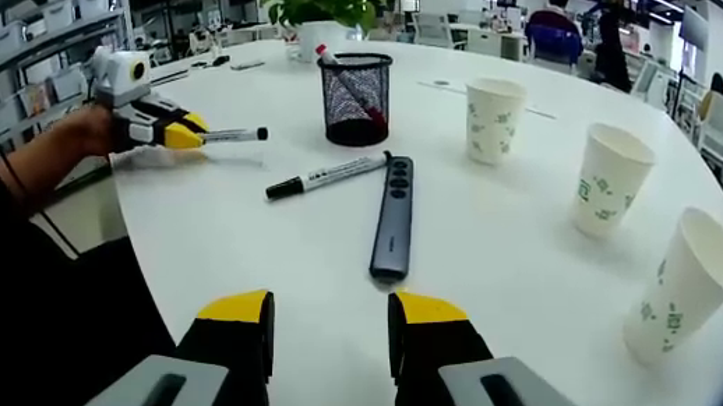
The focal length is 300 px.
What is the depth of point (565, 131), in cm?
34.9
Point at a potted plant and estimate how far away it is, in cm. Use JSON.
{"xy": [324, 2], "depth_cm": 71.3}
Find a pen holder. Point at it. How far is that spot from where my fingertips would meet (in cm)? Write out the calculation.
Where the fingertips would meet: pixel (345, 282), depth ~ 12.8 cm
Pen holder: pixel (356, 83), depth ~ 31.3 cm
Ahead = object depth - fingertip depth = 31.3 - 12.8 = 18.5 cm
Right of the fingertips ~ 2.7 cm
Down from the fingertips ~ -14.2 cm
Straight-line distance = sqrt(ahead**2 + right**2 + down**2) = sqrt(18.5**2 + 2.7**2 + (-14.2)**2) = 23.5 cm
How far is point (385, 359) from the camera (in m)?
0.129
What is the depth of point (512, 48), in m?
2.455
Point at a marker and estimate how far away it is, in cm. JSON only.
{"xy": [300, 184], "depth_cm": 26.8}
